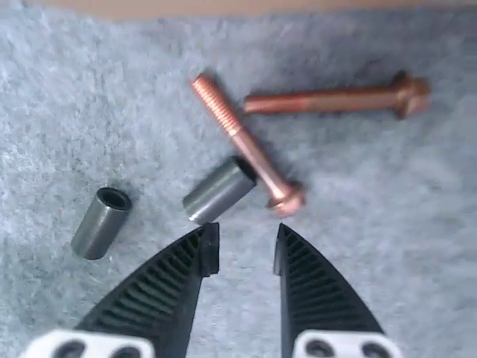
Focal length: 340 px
What distance separates the bolt at pixel (246, 145) from the sleeve at pixel (220, 191)? Give it in millimetres.

Just about 24 millimeters.

Tell me if the sleeve at pixel (220, 191) would slide into a 7 millimeters opening without touching the sides.

no

What's the physical length of the sleeve at pixel (220, 191)? Give it in millimetres.

Somewhere around 37 millimeters.

Let me know the depth of the bolt at pixel (246, 145). Give it in millimetres.

151 millimeters or so.

